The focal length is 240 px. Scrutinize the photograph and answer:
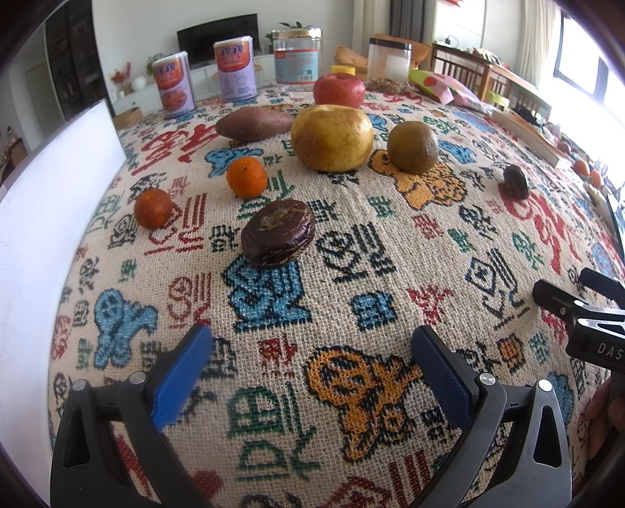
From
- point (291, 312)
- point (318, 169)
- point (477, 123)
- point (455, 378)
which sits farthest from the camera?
point (477, 123)

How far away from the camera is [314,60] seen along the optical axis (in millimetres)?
307

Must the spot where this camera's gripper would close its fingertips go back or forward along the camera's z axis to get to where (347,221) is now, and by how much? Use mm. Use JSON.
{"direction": "forward", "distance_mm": 23}

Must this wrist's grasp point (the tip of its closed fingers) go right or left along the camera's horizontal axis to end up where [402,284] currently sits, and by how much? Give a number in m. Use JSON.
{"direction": "right", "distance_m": 0.051}

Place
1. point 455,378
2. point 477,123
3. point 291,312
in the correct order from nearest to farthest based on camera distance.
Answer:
point 455,378, point 291,312, point 477,123

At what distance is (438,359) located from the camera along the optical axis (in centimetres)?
7.8

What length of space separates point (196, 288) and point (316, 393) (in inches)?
3.37

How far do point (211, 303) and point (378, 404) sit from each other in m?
0.098

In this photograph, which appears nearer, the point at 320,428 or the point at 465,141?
the point at 320,428

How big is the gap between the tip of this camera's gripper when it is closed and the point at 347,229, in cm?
6.1

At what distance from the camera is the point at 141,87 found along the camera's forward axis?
5.298ft

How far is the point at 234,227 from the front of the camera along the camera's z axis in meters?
0.154

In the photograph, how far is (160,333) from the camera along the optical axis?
10.9 cm

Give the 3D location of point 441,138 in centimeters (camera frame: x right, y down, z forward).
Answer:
(16.6, -15.1, 24.4)

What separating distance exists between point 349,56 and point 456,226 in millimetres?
2067

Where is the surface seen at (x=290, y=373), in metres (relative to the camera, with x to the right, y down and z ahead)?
(-0.008, 0.052, 0.100)

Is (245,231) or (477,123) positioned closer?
(245,231)

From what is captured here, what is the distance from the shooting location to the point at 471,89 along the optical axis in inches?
49.10

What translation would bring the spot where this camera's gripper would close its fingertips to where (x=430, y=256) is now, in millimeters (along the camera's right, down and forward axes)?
(76, -36, 6)

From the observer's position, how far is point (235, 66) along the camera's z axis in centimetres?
27.7

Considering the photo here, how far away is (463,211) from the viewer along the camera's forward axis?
163 mm

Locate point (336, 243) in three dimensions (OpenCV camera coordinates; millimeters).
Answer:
(16, -9, 145)

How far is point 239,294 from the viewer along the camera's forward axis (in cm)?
12.4

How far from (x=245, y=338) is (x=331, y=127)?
144mm

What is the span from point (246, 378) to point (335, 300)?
0.193 ft

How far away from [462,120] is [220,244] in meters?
0.428

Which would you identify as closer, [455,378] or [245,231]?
[455,378]
